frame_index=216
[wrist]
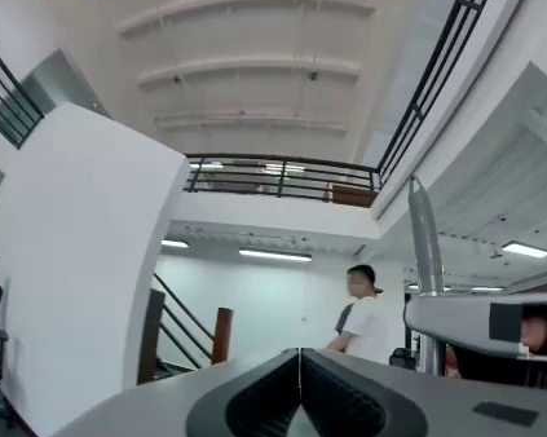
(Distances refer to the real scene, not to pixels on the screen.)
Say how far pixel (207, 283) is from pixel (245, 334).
approx 1.13m
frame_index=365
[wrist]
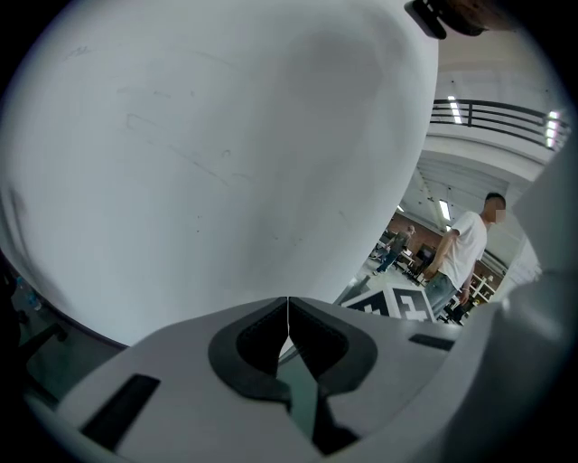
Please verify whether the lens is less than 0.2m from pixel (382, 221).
no
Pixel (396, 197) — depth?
Close to 0.30m.
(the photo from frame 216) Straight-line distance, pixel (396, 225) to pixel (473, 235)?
They're about 1.70m apart.
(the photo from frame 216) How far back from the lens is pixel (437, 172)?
Its depth is about 1.22m.
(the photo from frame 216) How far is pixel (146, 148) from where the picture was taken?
It's roughly 1.22m from the lens.
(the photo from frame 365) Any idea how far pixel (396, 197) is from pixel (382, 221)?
0.08m
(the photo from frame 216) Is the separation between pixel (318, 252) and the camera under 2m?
no
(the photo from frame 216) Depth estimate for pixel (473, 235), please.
It's 2.08m away.
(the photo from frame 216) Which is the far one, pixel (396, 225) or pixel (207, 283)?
That's pixel (207, 283).
